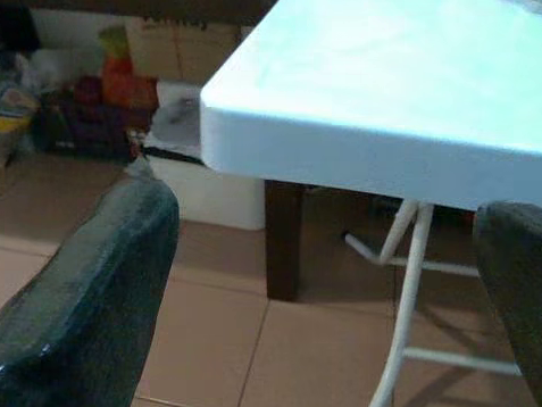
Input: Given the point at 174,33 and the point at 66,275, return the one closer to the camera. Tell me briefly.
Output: Closer: the point at 66,275
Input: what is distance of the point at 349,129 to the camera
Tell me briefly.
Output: Close to 23.6 cm.
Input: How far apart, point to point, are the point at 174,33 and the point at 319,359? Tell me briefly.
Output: Just about 86.5 cm.
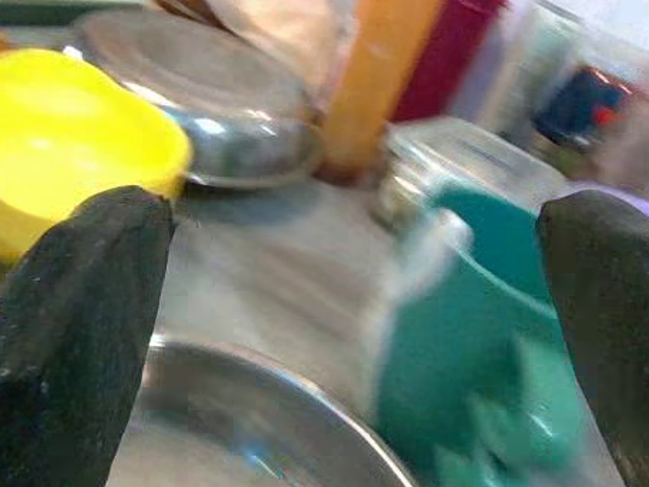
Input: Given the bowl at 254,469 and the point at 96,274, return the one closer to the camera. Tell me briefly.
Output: Closer: the point at 96,274
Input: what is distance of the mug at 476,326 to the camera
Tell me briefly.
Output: Close to 18.7 cm.
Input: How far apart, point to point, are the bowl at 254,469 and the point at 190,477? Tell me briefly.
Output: Just about 2.1 cm.
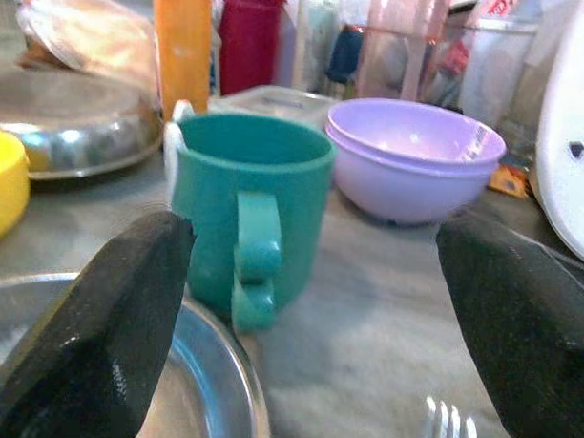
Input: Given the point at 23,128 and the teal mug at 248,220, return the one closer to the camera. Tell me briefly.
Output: Closer: the teal mug at 248,220
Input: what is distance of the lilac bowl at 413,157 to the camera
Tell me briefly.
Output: Close to 25.9 cm.
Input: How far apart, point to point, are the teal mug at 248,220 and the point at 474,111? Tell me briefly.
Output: Just about 42.6 cm.
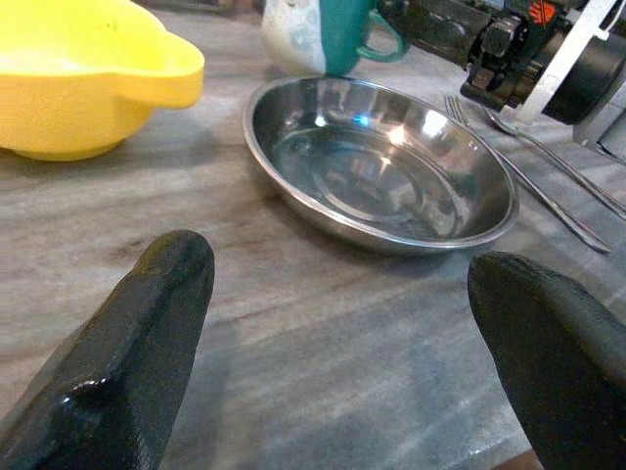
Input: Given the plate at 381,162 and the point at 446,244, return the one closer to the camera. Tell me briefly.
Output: Closer: the point at 446,244
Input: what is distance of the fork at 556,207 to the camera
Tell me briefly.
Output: Close to 29.0 cm.
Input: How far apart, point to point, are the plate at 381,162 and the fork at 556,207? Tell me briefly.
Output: Just about 13.8 cm.
